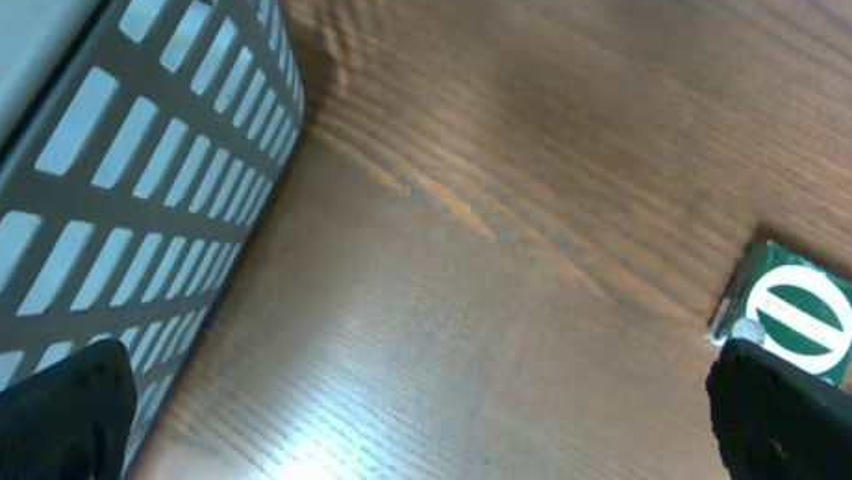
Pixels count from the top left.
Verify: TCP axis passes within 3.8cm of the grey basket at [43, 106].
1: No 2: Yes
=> 1
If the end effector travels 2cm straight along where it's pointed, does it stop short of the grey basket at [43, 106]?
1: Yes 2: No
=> 1
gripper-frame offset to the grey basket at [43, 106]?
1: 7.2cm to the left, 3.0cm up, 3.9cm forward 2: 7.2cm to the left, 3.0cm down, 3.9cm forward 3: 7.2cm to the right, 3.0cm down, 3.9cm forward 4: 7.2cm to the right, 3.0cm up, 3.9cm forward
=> 1
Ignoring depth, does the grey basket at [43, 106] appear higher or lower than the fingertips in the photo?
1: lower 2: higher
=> 2
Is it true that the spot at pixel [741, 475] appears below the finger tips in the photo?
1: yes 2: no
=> 1
